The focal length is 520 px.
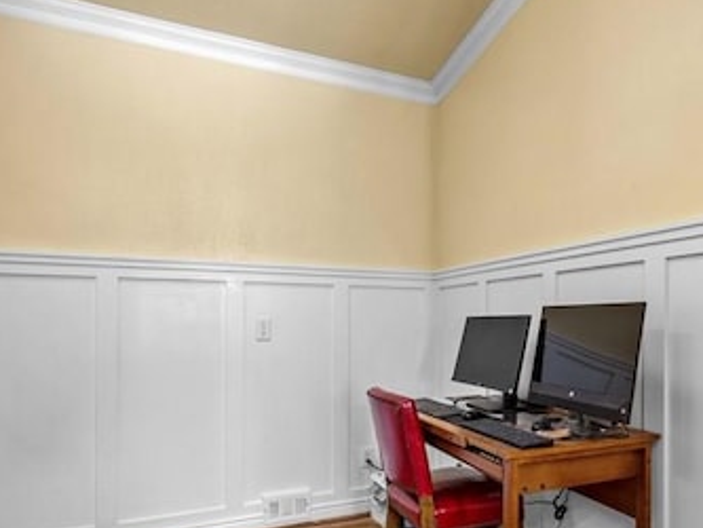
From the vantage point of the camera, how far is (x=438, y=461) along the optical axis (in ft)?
10.3

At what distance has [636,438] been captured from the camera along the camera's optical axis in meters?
1.60

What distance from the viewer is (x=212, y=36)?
3.35 metres

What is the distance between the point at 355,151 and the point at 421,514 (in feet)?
7.72

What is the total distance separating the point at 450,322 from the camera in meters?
3.31

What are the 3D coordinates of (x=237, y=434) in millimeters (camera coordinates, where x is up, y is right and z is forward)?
(-1010, -625, 3135)

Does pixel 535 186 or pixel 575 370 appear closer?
pixel 575 370

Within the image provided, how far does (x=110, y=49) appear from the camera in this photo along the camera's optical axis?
324 cm

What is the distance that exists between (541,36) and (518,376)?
1634 mm

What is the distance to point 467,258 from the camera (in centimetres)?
315

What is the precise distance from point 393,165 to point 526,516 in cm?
234

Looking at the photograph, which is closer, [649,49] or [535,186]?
[649,49]

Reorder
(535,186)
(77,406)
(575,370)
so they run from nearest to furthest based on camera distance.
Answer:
(575,370), (535,186), (77,406)

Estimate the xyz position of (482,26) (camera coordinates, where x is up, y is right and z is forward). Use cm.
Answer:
(132, 78, 303)

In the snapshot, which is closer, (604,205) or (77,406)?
(604,205)

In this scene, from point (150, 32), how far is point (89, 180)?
0.88 meters

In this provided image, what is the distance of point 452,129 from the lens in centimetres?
345

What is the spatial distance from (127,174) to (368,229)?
1.36 m

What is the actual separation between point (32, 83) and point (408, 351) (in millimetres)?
2463

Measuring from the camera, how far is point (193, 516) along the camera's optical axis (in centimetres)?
301

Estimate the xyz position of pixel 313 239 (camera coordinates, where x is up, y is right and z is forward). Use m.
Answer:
(0.13, -0.19, 3.42)

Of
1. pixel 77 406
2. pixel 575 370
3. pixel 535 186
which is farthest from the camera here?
pixel 77 406

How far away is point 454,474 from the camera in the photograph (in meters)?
2.22
